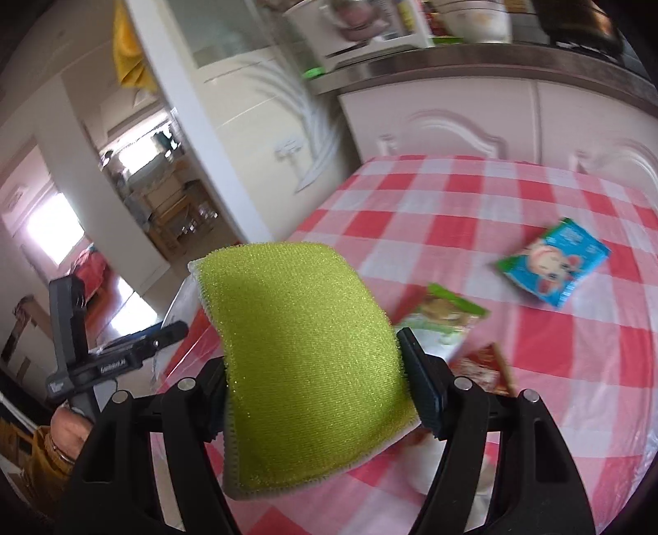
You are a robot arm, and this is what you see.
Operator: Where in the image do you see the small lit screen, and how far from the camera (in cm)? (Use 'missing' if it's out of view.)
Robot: missing
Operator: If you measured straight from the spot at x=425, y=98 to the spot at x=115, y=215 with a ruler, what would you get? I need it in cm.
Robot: 231
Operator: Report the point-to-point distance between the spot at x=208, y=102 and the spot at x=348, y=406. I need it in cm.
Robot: 51
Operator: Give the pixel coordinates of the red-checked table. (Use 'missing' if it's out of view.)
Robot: x=514, y=214
